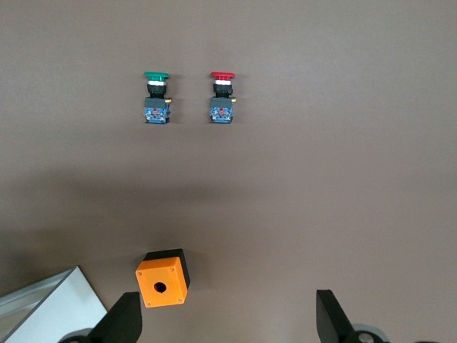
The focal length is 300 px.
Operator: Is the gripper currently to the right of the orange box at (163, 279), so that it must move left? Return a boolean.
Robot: True
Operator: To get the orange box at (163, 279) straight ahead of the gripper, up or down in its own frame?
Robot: Go down.
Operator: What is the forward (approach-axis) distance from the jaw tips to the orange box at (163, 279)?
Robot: 34.3 centimetres from the fingertips.
